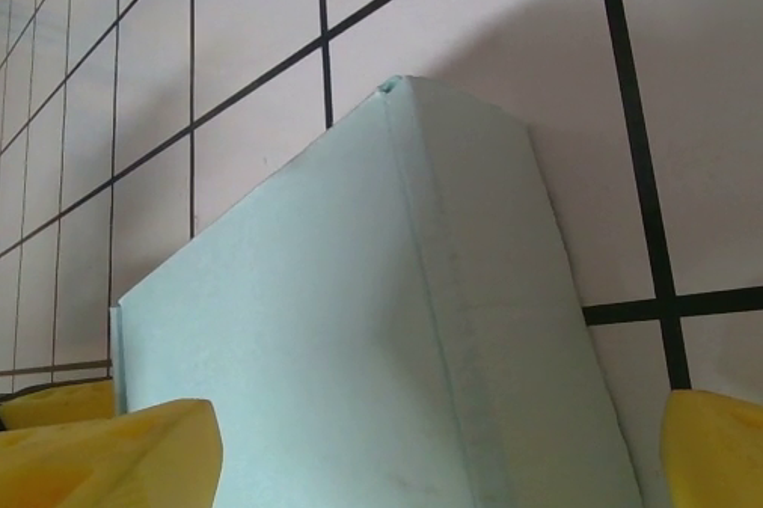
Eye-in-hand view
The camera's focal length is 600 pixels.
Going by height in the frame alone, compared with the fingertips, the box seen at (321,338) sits higher.
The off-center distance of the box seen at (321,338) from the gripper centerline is 0.023 metres to the left.
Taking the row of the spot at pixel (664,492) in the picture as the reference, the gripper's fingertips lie above it.
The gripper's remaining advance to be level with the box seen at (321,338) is 0.029 metres.
